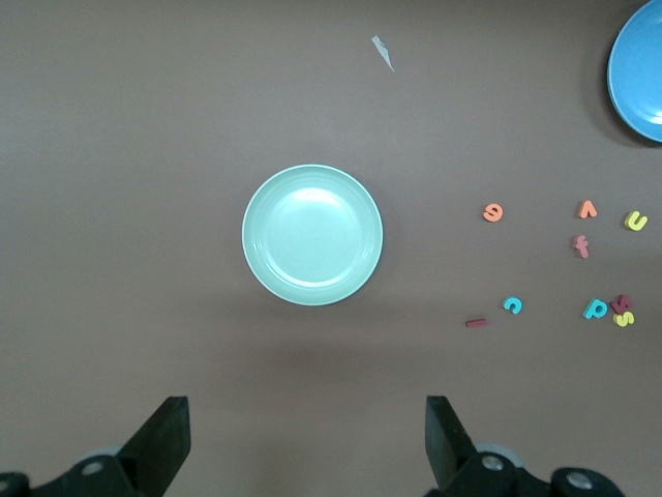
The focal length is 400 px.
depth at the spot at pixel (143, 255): 0.593 m
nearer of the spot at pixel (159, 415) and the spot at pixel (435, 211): the spot at pixel (159, 415)
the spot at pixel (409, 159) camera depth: 0.572 m
